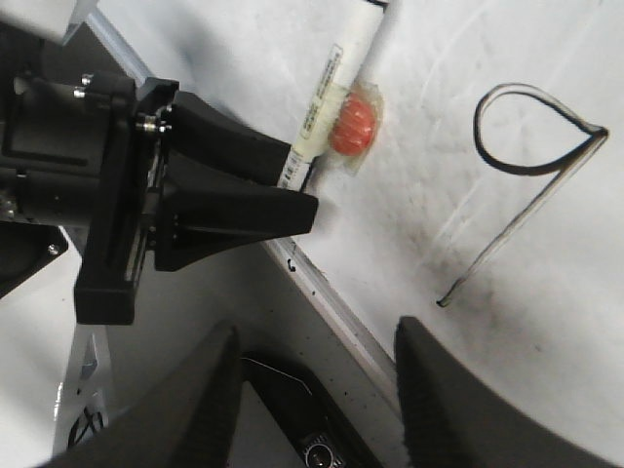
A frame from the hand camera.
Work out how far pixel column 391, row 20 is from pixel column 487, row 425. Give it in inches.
7.2

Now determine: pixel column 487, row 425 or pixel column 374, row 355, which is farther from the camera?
pixel column 374, row 355

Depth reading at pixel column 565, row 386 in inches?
7.6

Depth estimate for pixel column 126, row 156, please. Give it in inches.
7.0

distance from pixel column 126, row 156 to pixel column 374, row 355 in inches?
6.4

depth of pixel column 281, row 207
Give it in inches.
8.6

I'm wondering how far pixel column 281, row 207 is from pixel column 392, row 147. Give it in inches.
2.3

